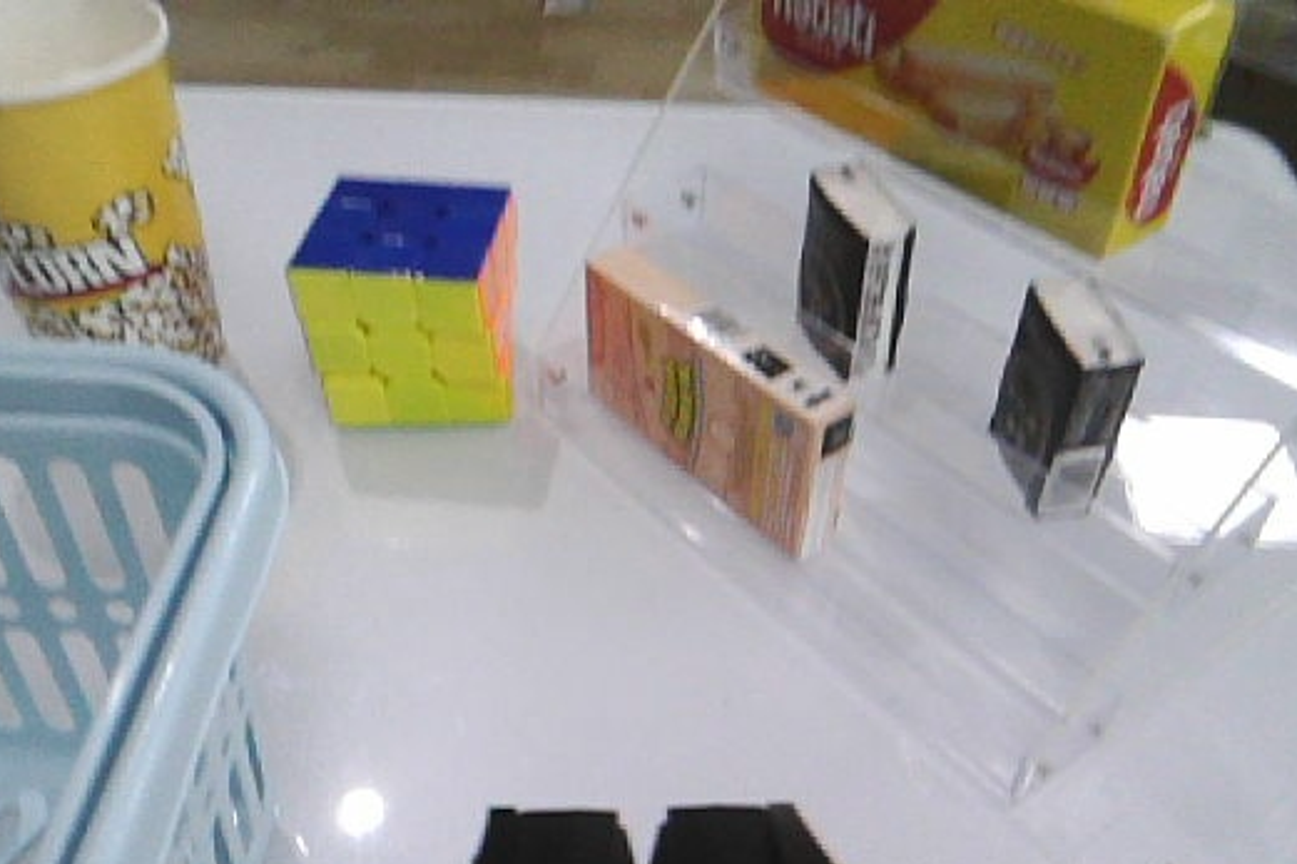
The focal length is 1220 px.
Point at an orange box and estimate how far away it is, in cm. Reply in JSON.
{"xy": [1061, 110], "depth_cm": 43.3}
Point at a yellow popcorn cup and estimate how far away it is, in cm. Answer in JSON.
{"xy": [43, 110], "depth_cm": 49.2}
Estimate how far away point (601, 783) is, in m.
0.467
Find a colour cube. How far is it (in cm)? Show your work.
Location: (404, 267)
Opposite edges: (400, 183), (400, 424)
Size in the image = 424 − 183 = 241 px
Actual size ≈ 11.5 cm
Depth = focal length × actual size ÷ size in the image = 1220 × 11.5 ÷ 241 = 58.2 cm
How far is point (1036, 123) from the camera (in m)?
0.443
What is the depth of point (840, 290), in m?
0.492
